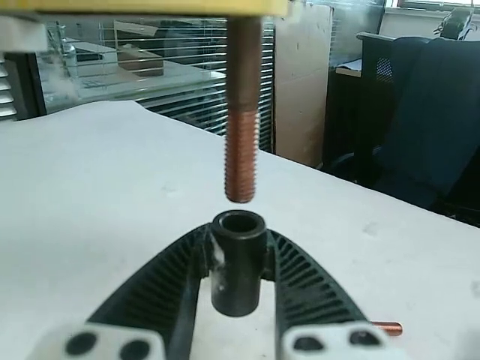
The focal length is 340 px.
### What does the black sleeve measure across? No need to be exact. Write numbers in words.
Two centimetres

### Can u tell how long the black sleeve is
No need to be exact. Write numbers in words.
Four centimetres

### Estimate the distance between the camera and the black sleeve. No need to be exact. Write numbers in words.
Twelve centimetres

